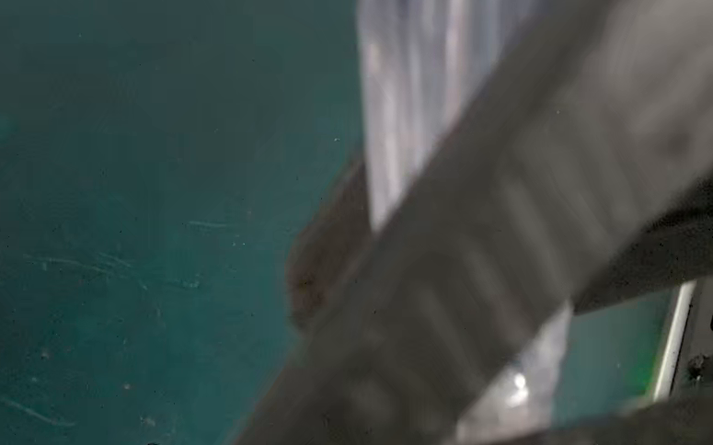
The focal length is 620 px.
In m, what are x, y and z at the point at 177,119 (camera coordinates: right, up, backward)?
(-0.084, 0.045, -0.337)

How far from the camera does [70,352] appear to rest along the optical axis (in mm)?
263

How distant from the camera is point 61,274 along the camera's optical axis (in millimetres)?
279

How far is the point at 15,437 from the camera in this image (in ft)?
0.796

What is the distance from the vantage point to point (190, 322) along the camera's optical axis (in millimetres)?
283

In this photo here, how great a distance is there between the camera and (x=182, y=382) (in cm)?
26.8

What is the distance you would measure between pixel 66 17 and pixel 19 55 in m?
0.032

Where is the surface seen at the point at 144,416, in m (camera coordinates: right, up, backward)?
(-0.079, -0.072, -0.257)

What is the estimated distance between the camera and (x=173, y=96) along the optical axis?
1.125 ft

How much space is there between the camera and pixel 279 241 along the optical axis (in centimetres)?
31.6

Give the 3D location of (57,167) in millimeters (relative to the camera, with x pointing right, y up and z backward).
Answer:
(-124, 20, -304)

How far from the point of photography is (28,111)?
31.5 centimetres

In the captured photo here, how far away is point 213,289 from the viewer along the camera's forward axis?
29.4 cm

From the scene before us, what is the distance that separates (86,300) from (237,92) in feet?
0.437
